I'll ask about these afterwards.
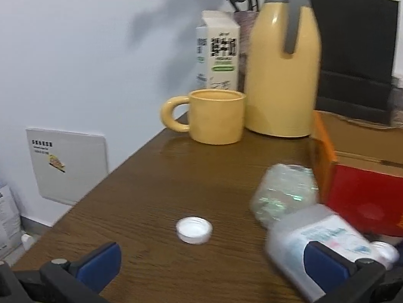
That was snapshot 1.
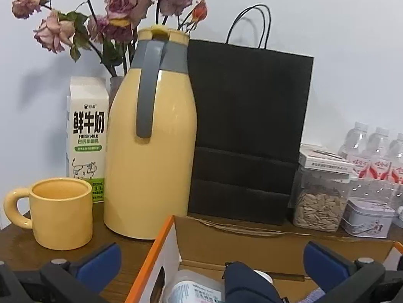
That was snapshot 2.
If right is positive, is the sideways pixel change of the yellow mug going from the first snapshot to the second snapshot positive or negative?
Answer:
negative
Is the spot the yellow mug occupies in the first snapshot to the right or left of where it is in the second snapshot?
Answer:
right
